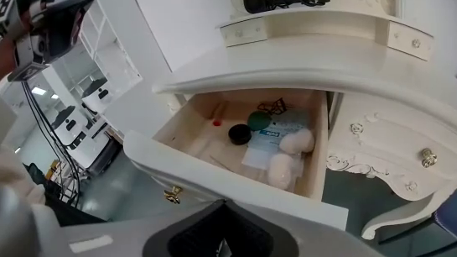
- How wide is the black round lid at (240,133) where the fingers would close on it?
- Maybe 50 mm.
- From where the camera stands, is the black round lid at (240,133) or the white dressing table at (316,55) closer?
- The white dressing table sits closer.
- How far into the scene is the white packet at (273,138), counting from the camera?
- It's roughly 247 mm from the lens.
